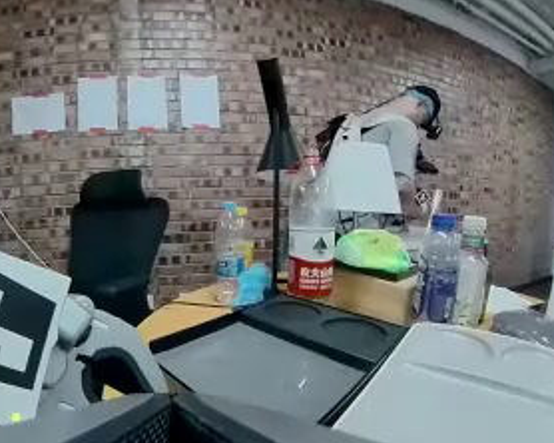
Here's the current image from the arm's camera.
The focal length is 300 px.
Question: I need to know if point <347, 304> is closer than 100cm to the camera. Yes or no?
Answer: yes

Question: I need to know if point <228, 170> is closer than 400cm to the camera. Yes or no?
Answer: yes

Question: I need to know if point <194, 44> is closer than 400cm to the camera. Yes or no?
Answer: yes

